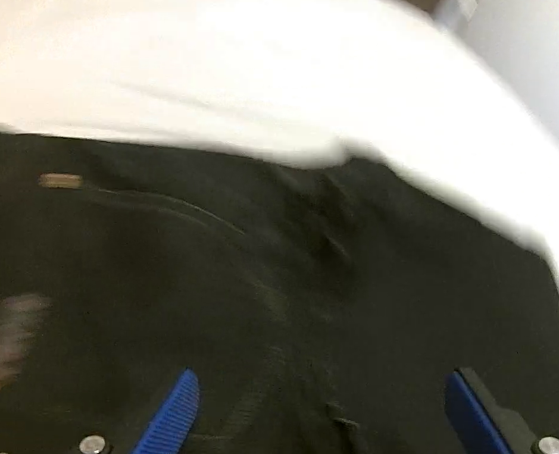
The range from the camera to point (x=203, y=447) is 134 mm.
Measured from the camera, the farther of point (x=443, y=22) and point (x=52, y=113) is point (x=443, y=22).
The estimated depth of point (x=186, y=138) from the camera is 279 mm.
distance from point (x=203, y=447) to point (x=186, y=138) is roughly 222 mm
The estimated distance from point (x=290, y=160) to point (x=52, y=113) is 212 mm.
